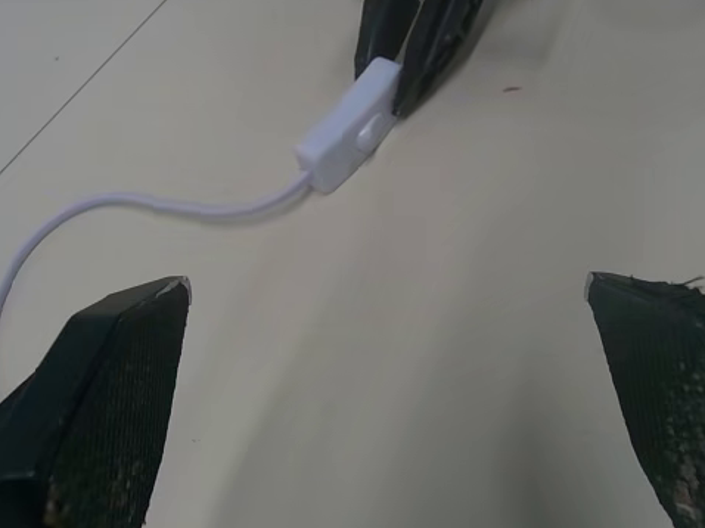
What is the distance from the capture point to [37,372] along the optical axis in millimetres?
67

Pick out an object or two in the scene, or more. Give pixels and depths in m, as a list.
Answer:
- switch (348, 143): 0.222 m

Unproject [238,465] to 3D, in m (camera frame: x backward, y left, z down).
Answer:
(-0.186, 0.036, 0.064)

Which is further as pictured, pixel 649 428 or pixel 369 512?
pixel 369 512

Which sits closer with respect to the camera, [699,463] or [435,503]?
[699,463]

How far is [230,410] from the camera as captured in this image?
19.7cm

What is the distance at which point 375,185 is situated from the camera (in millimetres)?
229

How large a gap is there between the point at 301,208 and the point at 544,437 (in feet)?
0.41

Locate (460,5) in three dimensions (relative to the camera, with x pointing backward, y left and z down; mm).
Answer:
(-228, -43, -103)

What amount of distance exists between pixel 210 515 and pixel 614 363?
5.32 inches

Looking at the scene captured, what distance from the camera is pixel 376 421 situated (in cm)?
18.2

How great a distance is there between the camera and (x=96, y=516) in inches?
2.57

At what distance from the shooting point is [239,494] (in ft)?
0.59

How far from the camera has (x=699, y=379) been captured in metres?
0.07

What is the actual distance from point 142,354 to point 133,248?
0.584 feet

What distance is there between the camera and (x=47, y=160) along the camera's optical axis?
0.969 feet

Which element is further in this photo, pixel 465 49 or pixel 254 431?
pixel 465 49
